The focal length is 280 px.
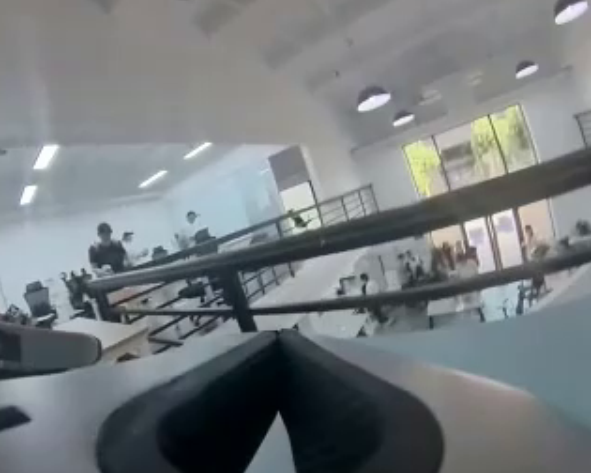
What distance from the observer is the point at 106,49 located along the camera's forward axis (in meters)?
2.120

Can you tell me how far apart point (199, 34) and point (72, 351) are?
4.386 metres

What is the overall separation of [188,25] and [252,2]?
3.117ft

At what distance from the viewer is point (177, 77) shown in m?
2.922

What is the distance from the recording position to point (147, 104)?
2.579m

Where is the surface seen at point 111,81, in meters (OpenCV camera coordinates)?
(-1.825, -1.483, 2.210)

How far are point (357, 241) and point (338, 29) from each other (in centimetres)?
464.0

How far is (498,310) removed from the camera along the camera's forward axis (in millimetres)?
5189

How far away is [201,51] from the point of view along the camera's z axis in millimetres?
3276

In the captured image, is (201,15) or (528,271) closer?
(528,271)

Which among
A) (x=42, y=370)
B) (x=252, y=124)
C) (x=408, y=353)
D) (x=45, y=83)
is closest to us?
(x=42, y=370)

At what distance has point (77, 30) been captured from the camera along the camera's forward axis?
6.049 ft

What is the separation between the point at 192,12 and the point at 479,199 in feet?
13.080

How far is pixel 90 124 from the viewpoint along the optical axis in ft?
6.746

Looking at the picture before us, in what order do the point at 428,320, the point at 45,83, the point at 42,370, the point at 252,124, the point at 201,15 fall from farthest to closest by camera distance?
the point at 428,320
the point at 252,124
the point at 201,15
the point at 45,83
the point at 42,370

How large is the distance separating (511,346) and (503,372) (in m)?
0.073

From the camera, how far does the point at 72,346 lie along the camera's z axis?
16.3 centimetres

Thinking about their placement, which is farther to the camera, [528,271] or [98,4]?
[98,4]

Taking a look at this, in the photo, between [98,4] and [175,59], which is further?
[175,59]

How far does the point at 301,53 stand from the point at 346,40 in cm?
86.4

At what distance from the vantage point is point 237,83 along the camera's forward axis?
153.06 inches

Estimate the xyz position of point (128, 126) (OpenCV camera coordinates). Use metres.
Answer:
(-1.654, -1.047, 2.389)

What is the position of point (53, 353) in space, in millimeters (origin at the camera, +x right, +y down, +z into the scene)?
(-160, 85, 151)
